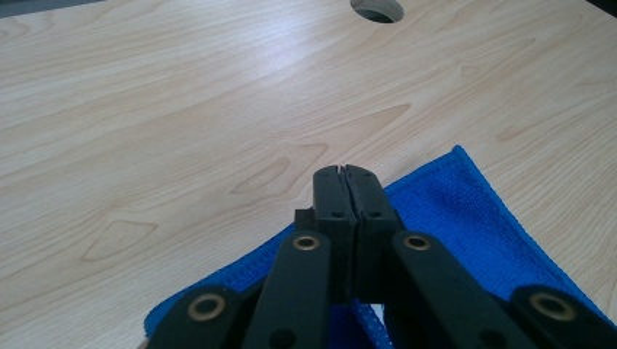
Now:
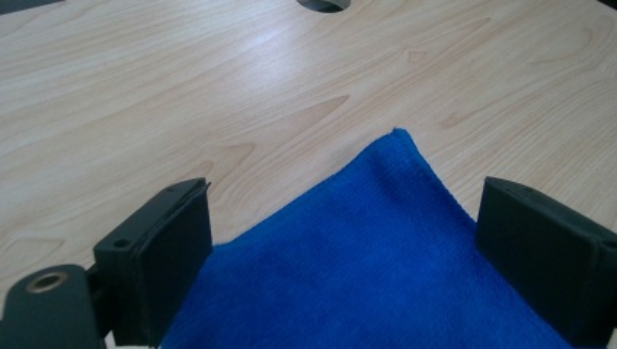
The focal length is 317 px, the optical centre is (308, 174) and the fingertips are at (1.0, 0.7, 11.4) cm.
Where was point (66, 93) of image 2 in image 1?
[145, 84]
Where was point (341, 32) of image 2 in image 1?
[398, 43]
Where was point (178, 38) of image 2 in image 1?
[246, 38]
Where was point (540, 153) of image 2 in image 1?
[592, 171]
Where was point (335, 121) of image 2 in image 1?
[399, 128]
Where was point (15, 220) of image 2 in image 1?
[110, 202]
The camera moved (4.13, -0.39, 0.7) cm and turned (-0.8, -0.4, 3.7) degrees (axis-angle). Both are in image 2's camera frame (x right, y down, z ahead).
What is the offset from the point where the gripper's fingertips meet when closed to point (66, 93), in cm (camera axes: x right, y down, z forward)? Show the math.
Same point in image 1: (145, 84)
Lens distortion: small
Without the rotation = (145, 84) rotated by (0.8, 0.4, -3.7) degrees = (142, 90)
Parallax in x = 142 - 66 = 76 px
Pixels from centre = 142 - 308 = -166 px
Depth = (focal length · move right - pixels from centre · move ahead) / parallax = (317 · 4.13 - (-166) · 0.7) / 76 = (1309.21 - (-116.2)) / 76 = 1425.41 / 76 = 18.8 cm
Right of the camera ≈ -14.6 cm
Down from the camera ≈ -4.9 cm
From the fingertips = (right, down, depth) - fingertips = (-14.6, -4.9, 18.8) - (1.0, 0.7, 11.4) = (-15.6, -5.6, 7.4) cm
Between the fingers? no
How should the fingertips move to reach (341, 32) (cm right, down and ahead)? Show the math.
Same point in image 1: (398, 43)
Lens distortion: small
Without the rotation = (398, 43) rotated by (0.8, 0.4, -3.7) degrees = (392, 32)
Parallax in x = 392 - 341 = 51 px
Pixels from centre = 392 - 308 = 84 px
Depth = (focal length · move right - pixels from centre · move ahead) / parallax = (317 · 4.13 - 84 · 0.7) / 51 = (1309.21 - 58.8) / 51 = 1250.41 / 51 = 24.5 cm
Right of the camera = (x - centre x) · depth / focal length = (341 - 308) · 24.5 / 317 = 2.6 cm
Down from the camera = (y - centre y) · depth / focal length = (32 - 174) · 24.5 / 317 = -11.0 cm
From the fingertips = (right, down, depth) - fingertips = (2.6, -11.0, 24.5) - (1.0, 0.7, 11.4) = (1.6, -11.7, 13.1) cm
Between the fingers? no
